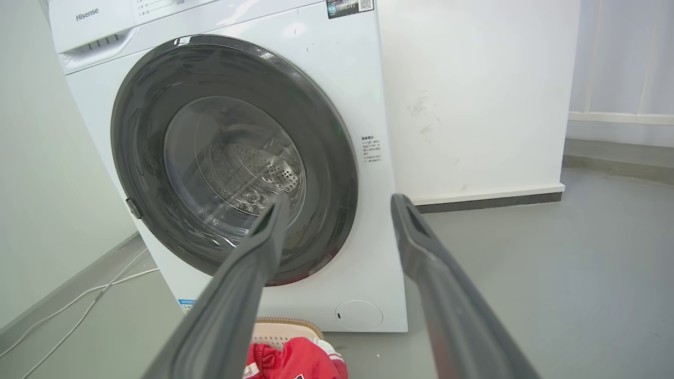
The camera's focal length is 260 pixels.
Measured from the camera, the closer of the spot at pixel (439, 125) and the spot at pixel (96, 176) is the spot at pixel (439, 125).
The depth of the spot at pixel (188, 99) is 44.4 centimeters.
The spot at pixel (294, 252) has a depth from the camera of 51.2 centimeters.
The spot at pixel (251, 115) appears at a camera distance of 46.8 centimeters.
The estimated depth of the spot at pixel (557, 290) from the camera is 67.9 centimeters.
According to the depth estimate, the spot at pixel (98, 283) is 110.3 centimeters from the camera.
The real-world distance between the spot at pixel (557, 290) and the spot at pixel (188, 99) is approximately 98.7 centimeters.
